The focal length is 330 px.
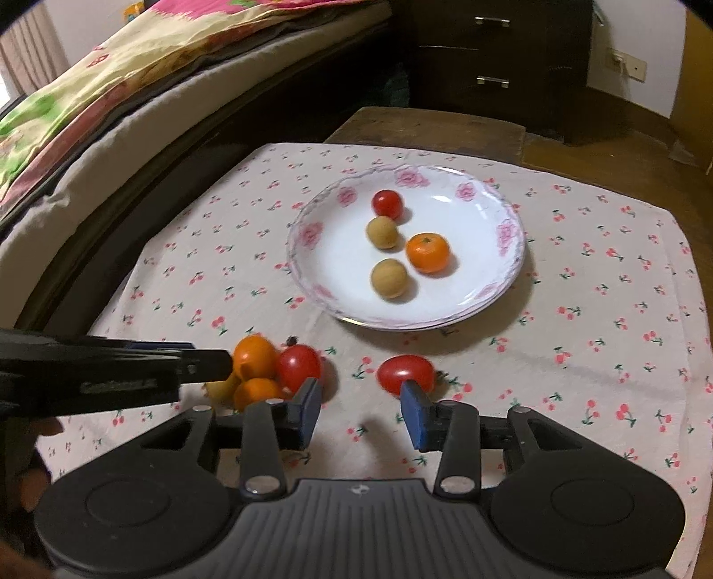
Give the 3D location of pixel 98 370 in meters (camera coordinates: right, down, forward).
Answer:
(-0.090, 0.021, 0.088)

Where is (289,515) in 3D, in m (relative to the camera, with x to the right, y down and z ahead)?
(-0.012, 0.036, 0.049)

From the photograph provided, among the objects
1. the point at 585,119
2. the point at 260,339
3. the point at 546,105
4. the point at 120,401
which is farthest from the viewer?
the point at 585,119

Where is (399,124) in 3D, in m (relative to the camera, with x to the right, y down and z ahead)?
(0.062, -0.283, 0.447)

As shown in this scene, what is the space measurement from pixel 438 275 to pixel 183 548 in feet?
0.802

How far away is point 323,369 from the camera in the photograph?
0.232 meters

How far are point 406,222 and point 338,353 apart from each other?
13.7 cm

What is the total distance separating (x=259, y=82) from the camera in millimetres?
424

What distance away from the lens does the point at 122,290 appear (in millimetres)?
312

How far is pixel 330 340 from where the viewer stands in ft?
0.803

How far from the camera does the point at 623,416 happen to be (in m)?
0.166

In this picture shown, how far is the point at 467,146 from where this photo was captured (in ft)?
1.263

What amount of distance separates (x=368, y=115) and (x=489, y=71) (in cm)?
57.5

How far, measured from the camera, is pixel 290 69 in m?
0.486

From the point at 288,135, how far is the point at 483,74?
65.8 cm

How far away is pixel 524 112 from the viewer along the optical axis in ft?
2.573

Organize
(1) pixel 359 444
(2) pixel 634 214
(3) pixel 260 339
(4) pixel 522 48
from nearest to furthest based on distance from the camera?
(1) pixel 359 444, (3) pixel 260 339, (2) pixel 634 214, (4) pixel 522 48

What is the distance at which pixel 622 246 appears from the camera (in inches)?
9.45

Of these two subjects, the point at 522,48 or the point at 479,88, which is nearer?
the point at 522,48

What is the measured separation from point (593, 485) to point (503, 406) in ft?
0.510

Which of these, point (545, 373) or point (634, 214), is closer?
point (545, 373)

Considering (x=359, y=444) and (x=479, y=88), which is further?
(x=479, y=88)

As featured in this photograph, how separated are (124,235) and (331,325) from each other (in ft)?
0.923
